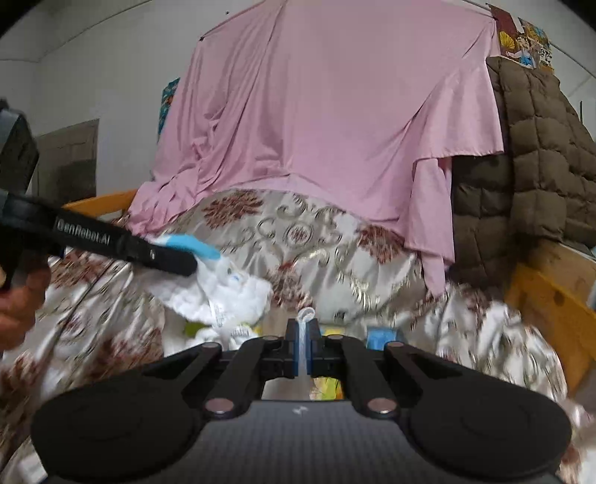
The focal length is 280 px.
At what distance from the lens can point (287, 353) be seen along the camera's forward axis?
0.095 meters

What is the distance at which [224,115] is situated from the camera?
0.922 meters

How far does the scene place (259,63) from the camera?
2.822 feet

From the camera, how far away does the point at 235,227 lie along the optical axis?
23.75 inches

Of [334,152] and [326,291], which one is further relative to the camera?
[334,152]

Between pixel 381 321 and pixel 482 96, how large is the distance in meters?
0.613

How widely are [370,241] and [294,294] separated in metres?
0.209

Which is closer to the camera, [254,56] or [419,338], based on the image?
[419,338]

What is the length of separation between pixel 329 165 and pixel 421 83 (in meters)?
0.475

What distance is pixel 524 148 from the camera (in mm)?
423

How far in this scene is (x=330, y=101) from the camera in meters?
0.858

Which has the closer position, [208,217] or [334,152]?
[208,217]

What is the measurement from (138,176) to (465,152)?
1.312 meters

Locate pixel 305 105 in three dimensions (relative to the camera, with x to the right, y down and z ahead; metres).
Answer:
(0.014, -0.540, 0.860)

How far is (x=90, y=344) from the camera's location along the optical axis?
12.42 inches

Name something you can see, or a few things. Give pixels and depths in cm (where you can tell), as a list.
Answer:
- brown quilted blanket (540, 149)
- pink sheet (328, 112): 86.6 cm
- cloth (224, 294)

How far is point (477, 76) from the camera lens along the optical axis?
495mm

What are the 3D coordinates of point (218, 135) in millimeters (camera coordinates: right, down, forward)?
(-312, -464, 931)
